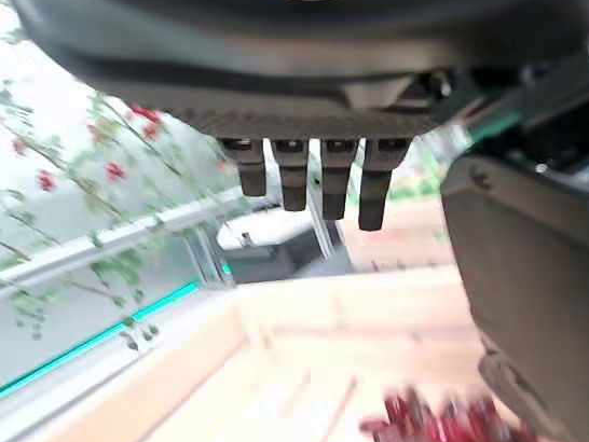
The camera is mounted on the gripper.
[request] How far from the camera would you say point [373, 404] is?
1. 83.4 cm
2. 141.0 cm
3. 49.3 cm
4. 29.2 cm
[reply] 4. 29.2 cm
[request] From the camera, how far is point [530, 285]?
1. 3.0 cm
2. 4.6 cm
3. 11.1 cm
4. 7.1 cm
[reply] 4. 7.1 cm
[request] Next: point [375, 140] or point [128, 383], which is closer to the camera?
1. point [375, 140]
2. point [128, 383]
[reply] 1. point [375, 140]
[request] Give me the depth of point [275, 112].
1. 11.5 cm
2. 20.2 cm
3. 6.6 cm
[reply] 3. 6.6 cm
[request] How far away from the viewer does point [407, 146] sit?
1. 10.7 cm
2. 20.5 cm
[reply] 1. 10.7 cm
